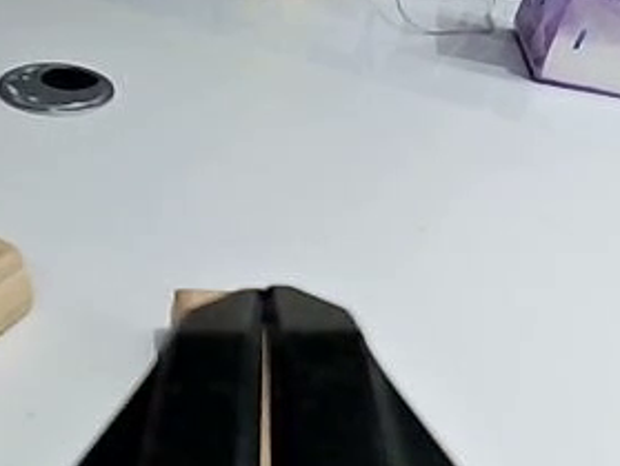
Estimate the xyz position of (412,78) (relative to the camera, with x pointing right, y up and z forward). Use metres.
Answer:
(0.064, 0.098, 0.450)

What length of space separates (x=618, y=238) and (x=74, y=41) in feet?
1.035

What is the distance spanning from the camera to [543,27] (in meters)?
0.495

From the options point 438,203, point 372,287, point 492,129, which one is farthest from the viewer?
point 492,129

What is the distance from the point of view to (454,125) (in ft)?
1.311

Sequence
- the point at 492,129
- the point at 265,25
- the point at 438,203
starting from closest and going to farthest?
the point at 438,203, the point at 492,129, the point at 265,25

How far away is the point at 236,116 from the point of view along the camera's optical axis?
360 mm

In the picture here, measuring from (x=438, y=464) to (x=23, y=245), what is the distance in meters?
0.208

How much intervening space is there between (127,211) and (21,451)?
4.73 inches

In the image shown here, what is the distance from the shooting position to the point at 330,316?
3.47 inches

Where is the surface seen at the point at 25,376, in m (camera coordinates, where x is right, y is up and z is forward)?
(-0.084, -0.042, 0.191)

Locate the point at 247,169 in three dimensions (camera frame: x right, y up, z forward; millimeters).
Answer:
(-29, 29, 315)

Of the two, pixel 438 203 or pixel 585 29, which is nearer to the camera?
pixel 438 203

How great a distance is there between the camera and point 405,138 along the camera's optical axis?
37.4 cm

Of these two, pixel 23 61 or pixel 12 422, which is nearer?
pixel 12 422

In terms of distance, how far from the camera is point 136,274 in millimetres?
238

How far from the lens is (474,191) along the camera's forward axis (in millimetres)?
337

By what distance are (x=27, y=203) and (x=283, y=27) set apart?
0.918ft

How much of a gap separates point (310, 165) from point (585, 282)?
131mm

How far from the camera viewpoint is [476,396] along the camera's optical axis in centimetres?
22.2

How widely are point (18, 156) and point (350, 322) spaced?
0.804ft

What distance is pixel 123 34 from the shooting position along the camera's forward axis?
1.393 feet

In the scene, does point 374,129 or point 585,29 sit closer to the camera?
point 374,129
